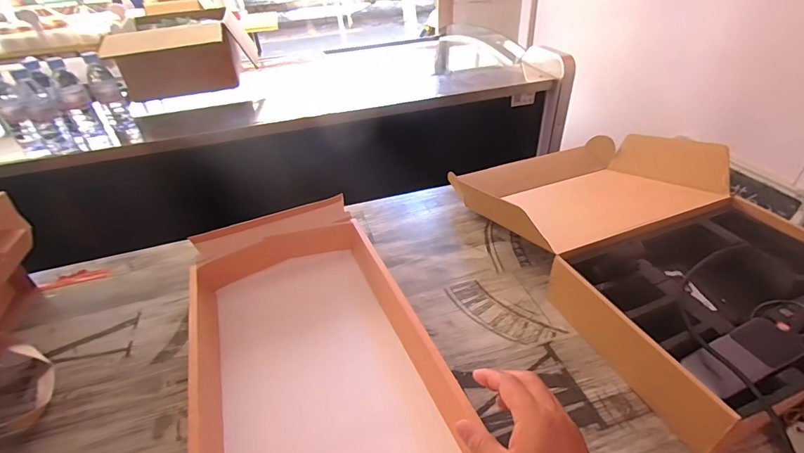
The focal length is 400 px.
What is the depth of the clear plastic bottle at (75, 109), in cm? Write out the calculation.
Edge pixels: (54, 57), (95, 148)
True span ≈ 24.8 cm
Apparent span = √((95 - 54)² + (148 - 57)²) = 100 px
Depth = focal length · true span / apparent span = 400 · 24.8 / 100 = 99.2 cm
